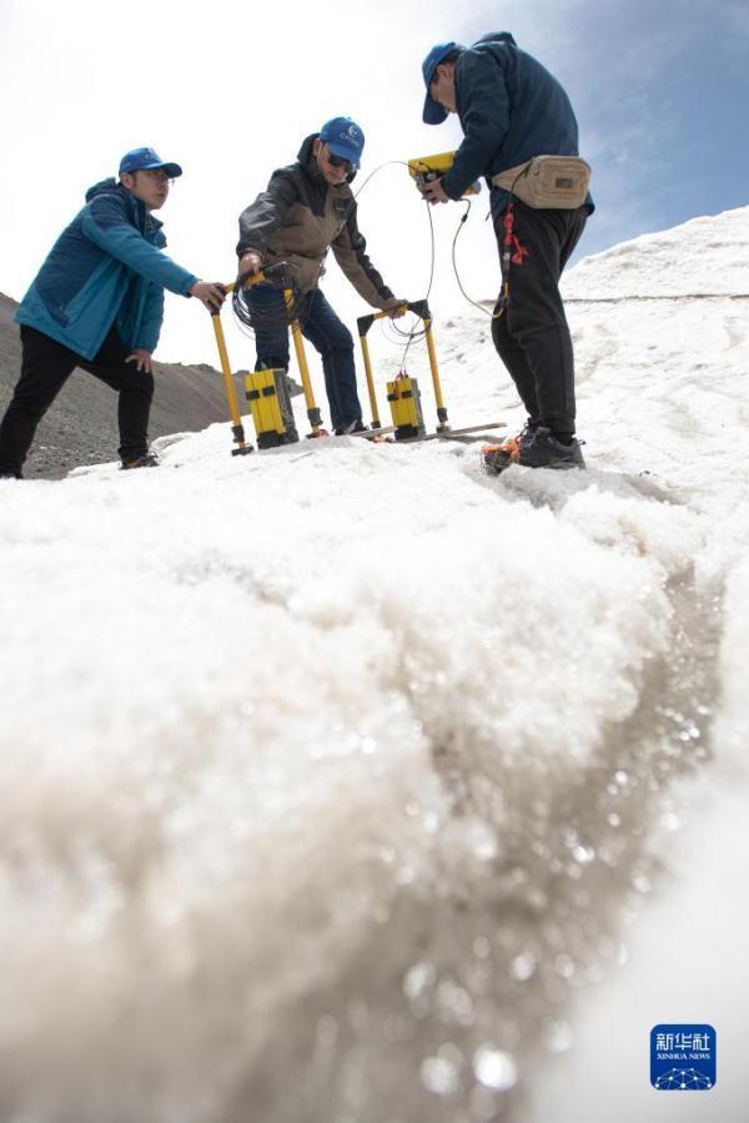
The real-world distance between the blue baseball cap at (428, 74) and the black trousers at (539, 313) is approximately 41.2 inches.
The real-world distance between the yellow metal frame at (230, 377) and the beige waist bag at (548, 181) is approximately 77.6 inches.
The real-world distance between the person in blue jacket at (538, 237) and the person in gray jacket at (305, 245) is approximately 66.2 inches.
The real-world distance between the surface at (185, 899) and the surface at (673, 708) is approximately 34.4 inches.
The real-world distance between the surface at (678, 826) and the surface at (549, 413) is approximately 65.7 inches.
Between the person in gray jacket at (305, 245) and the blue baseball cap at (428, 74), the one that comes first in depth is the blue baseball cap.
